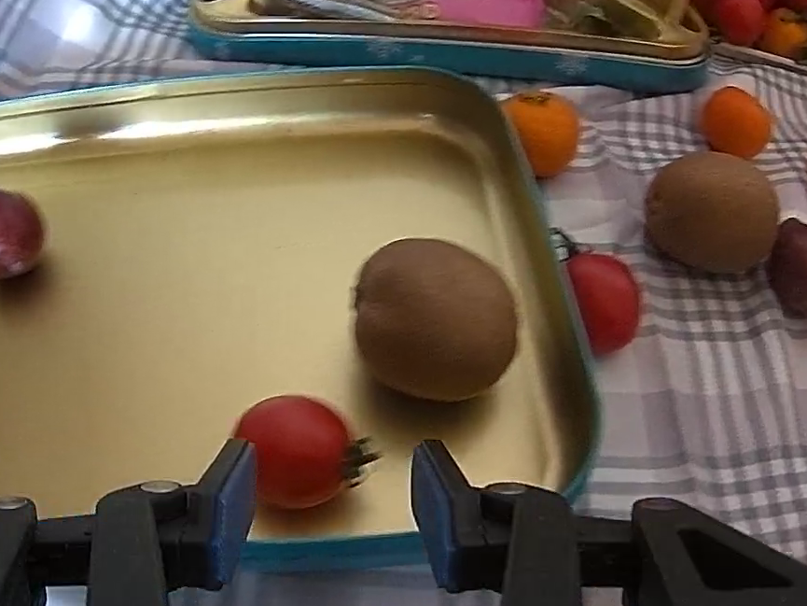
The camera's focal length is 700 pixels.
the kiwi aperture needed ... 5 centimeters
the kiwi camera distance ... 20 centimeters
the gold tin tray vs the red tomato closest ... the red tomato
